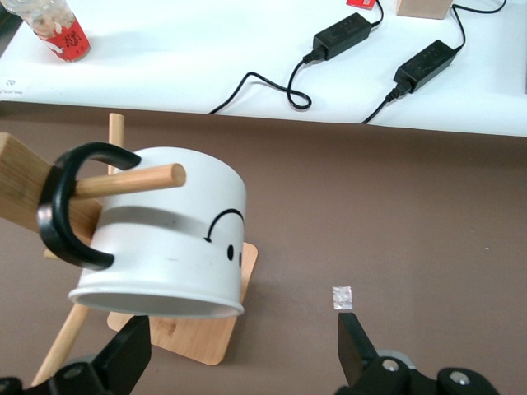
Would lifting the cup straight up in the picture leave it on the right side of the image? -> no
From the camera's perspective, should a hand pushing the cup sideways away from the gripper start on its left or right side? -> right
